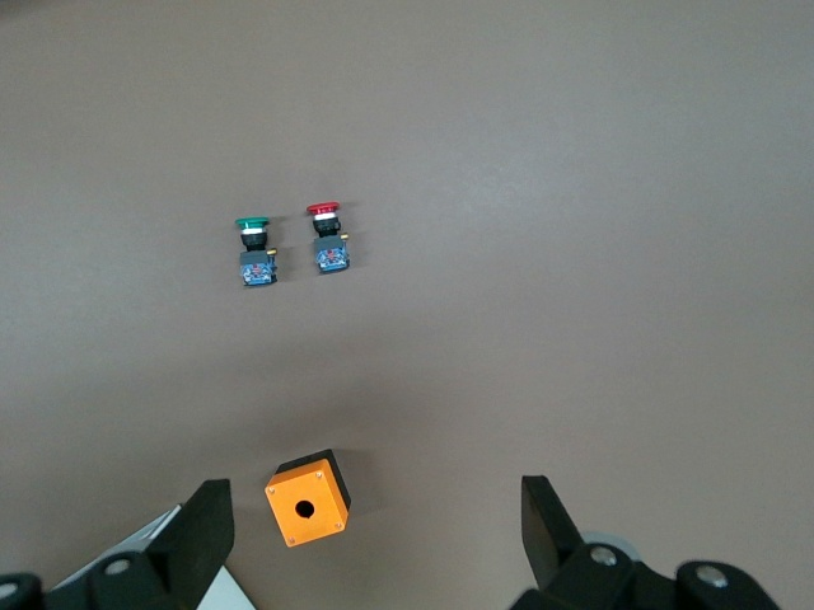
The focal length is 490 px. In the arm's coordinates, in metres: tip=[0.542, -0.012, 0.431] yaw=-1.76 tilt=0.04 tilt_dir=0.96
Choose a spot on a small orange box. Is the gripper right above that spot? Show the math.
Small orange box: at (307, 492)
Where the gripper would land: (411, 320)
Offset right in the image: about -0.122 m
Offset up in the image: about -0.189 m
Image right, in the arm's axes = (cos(yaw), sin(yaw)) = (cos(-1.76), sin(-1.76)) = (-0.188, -0.982)
Image up, in the arm's axes = (-sin(yaw), cos(yaw)) = (0.982, -0.188)
Move = offset right * image right + offset up * image up = -0.122 * (-0.188, -0.982) + (-0.189) * (0.982, -0.188) = (-0.163, 0.155) m
New position = tip + move = (0.542, -0.012) + (-0.163, 0.155) = (0.379, 0.143) m
Length of the move = sqrt((-0.163)^2 + 0.155^2) = 0.225 m
Lined up (within 0.02 m)? 0.225 >= 0.02, so no
